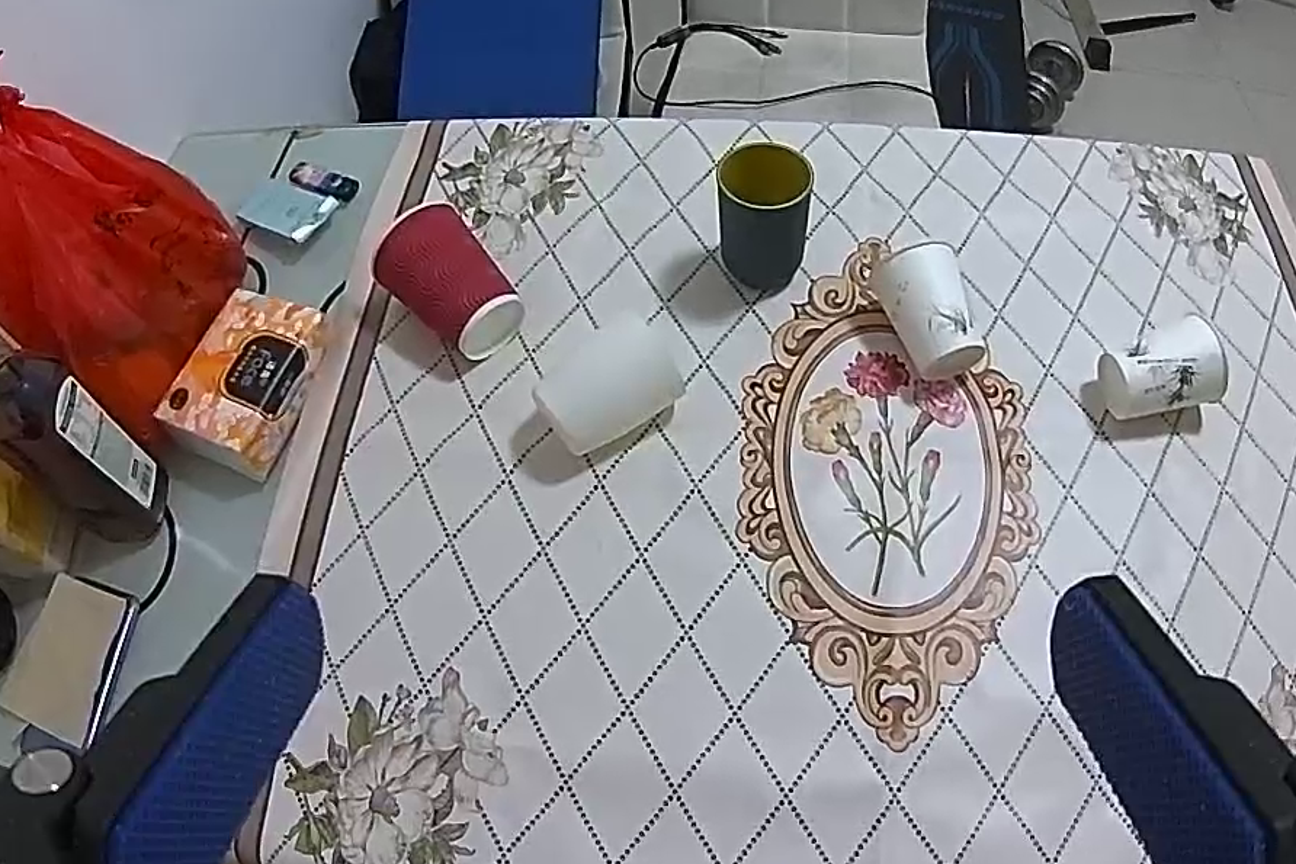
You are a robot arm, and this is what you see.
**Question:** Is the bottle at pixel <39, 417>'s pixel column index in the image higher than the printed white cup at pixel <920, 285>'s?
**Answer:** No.

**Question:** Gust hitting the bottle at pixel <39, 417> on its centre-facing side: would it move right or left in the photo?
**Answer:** Left.

